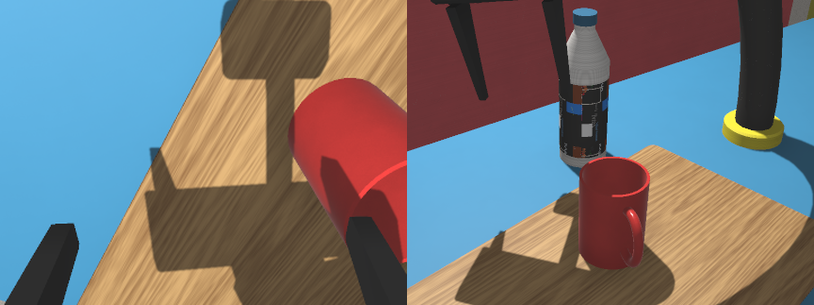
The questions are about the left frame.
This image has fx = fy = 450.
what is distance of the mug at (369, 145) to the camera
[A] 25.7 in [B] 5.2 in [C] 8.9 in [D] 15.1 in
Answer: C
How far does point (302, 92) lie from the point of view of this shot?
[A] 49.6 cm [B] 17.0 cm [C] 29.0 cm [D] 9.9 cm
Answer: C
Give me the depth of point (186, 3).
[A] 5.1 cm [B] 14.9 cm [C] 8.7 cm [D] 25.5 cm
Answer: D
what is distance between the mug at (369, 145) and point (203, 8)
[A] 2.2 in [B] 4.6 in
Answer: B
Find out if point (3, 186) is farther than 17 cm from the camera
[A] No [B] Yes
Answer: B
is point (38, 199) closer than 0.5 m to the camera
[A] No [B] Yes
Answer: B
